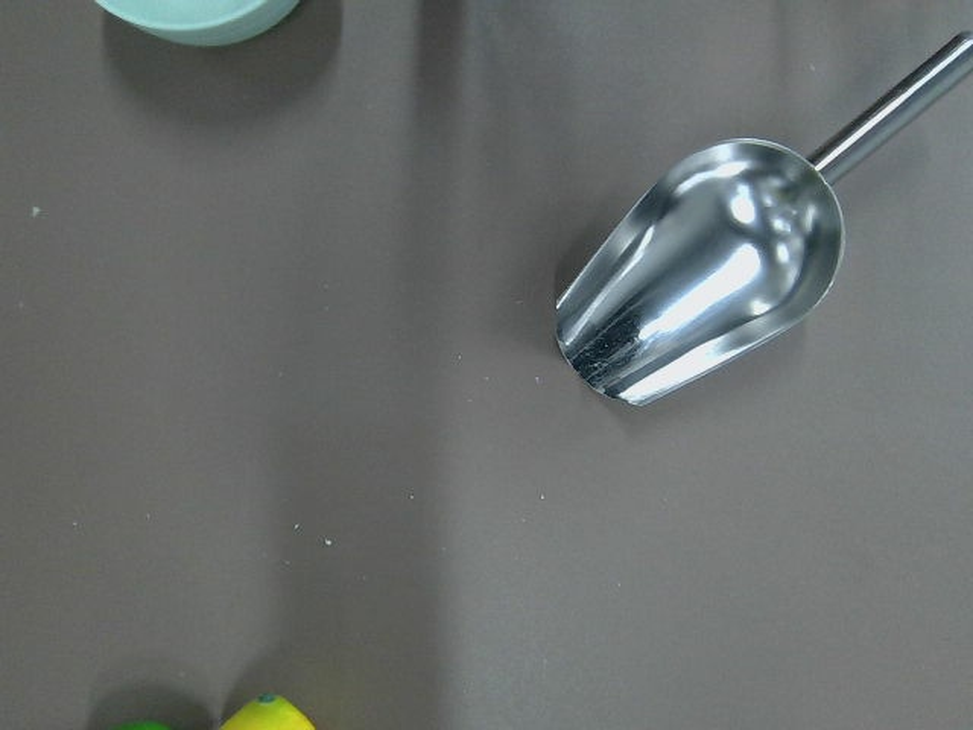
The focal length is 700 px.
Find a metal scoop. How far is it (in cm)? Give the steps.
Pixel: (700, 274)
Edge pixels: (737, 138), (823, 298)
Apparent size = √((823 - 737)² + (298 - 138)²) = 182 px
Real size ≈ 8.9 cm
Depth = focal length × real size / apparent size = 700 × 8.9 / 182 = 34.2 cm
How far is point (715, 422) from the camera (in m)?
0.380
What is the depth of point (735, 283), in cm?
36.1
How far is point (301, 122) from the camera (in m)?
0.392
